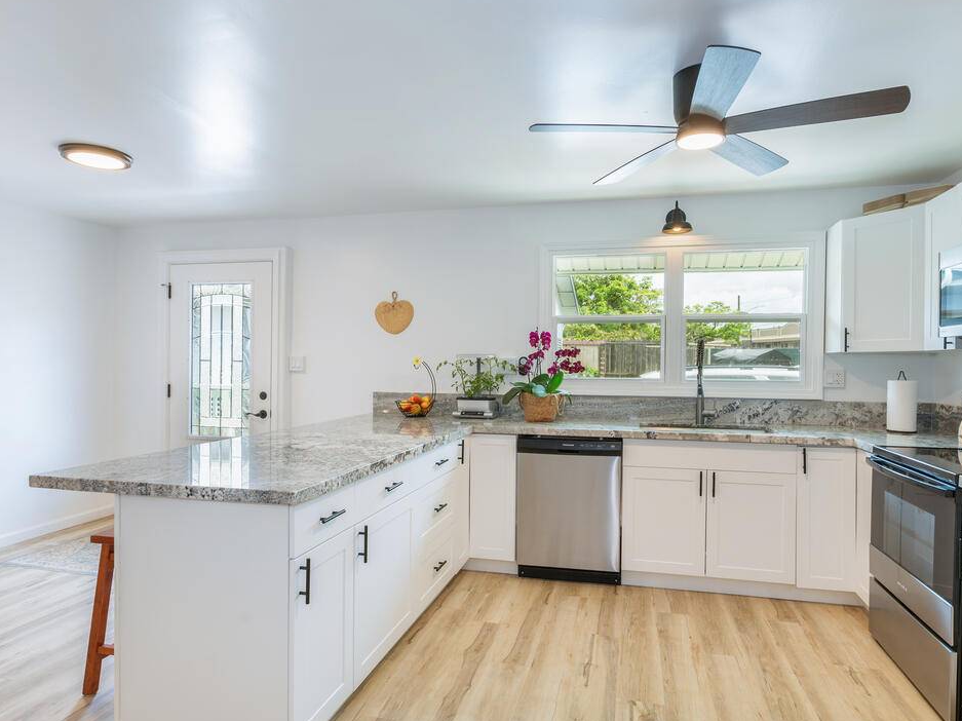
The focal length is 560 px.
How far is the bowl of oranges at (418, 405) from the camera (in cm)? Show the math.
Edges: (396, 403), (434, 403)
True size ≈ 25.0 cm
Size in pixels = 434 - 396 = 38 px
Distance = focal length · true size / size in pixels = 560 · 25.0 / 38 = 368.4 cm
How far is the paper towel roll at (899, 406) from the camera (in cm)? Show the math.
Edges: (902, 379), (901, 433)
True size ≈ 29.7 cm
Size in pixels = √((902 - 901)² + (433 - 379)²) = 54 px
Distance = focal length · true size / size in pixels = 560 · 29.7 / 54 = 308.0 cm
